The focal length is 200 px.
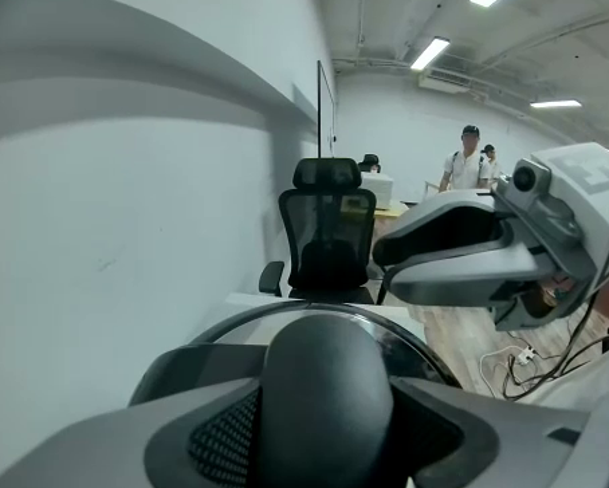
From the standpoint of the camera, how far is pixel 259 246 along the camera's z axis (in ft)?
3.716

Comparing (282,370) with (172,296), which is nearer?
(282,370)

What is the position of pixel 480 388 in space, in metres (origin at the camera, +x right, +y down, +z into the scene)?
(1.098, 0.861, 0.779)

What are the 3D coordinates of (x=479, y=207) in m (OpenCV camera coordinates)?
(0.120, -0.031, 0.114)

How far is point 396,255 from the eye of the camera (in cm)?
13.3

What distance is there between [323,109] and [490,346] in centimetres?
209.3

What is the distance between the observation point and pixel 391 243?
0.129 meters

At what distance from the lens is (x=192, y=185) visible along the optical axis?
0.611m

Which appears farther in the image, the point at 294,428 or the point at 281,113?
the point at 281,113

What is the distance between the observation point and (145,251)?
17.22 inches

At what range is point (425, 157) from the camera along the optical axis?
404.6 cm

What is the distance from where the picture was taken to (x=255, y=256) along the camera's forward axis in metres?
1.077

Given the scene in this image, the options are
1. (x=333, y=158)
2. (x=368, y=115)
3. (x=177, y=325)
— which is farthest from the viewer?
(x=368, y=115)

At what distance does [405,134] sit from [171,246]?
16.465 feet

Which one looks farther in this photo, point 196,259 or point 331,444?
point 196,259

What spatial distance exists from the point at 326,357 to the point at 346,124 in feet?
16.682

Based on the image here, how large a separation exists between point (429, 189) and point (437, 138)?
4.251ft

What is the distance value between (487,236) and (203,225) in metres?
0.731

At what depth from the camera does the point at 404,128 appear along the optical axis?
13.194ft

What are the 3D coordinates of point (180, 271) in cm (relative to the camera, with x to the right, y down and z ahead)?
(-36.6, 7.0, 55.1)

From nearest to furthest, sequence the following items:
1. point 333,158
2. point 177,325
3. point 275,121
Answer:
point 177,325 < point 333,158 < point 275,121

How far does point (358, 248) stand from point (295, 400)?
3.561 ft

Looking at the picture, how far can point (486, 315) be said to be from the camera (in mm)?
1352
